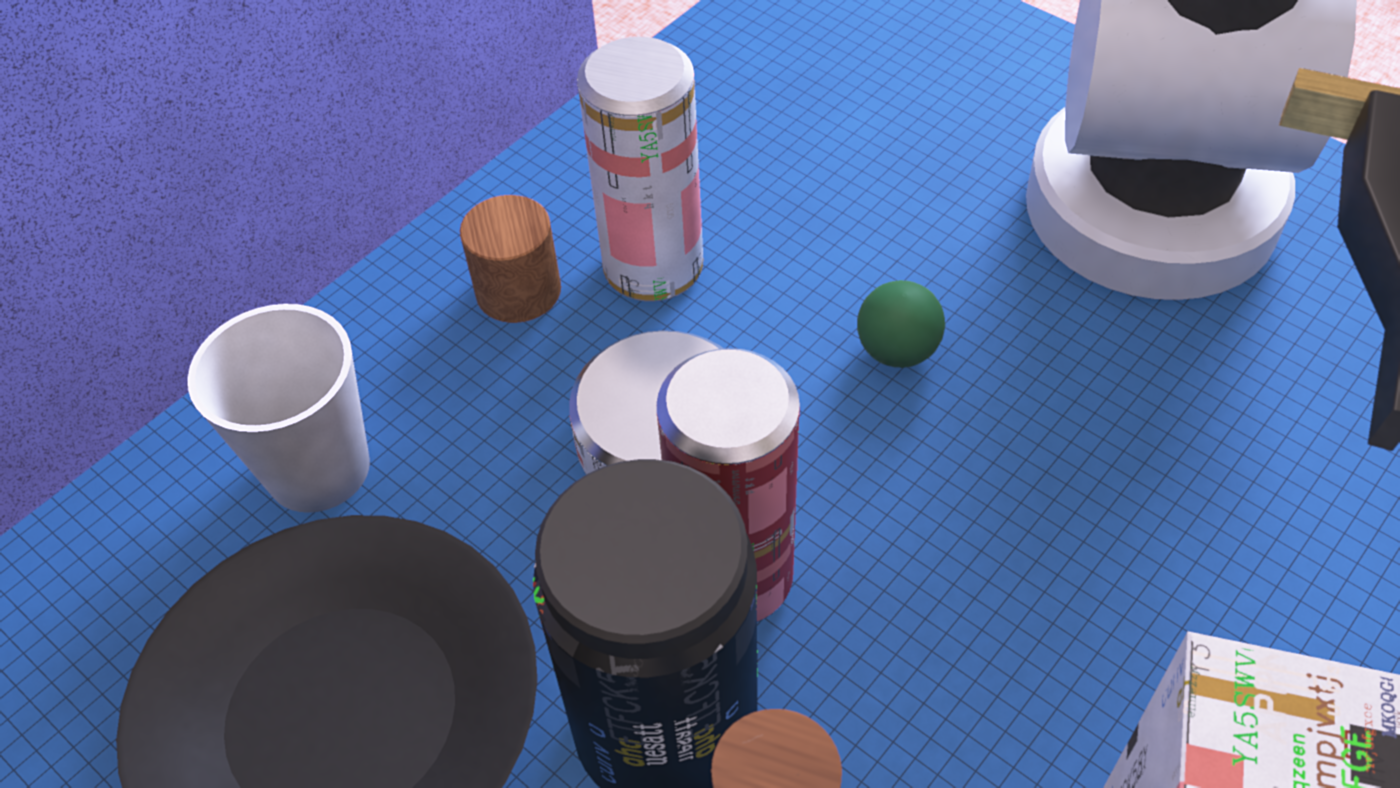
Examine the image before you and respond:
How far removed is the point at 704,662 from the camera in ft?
1.456

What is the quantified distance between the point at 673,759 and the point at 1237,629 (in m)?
0.257

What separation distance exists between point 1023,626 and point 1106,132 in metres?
0.233

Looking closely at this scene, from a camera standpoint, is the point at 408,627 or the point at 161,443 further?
the point at 161,443

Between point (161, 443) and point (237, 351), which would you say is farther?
point (161, 443)

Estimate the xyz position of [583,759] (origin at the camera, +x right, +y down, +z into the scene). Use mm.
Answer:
(-46, 144, 536)

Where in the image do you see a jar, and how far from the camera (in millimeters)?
(648, 620), 430 millimeters

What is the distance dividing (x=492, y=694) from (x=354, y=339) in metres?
0.224

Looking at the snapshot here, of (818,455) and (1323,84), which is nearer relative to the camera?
(1323,84)

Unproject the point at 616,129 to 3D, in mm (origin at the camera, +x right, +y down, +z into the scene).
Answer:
(-37, -119, 609)

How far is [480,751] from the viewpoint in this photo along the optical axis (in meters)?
0.547

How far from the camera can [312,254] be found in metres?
1.059

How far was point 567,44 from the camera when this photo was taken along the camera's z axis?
1.172 metres

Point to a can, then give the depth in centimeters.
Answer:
(643, 165), 62.5 centimeters

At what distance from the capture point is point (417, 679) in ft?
1.894

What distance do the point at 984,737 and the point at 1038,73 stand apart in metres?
0.420

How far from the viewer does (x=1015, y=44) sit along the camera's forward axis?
81.9 cm

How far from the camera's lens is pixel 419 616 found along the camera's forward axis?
59.4cm

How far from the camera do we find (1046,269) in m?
0.709
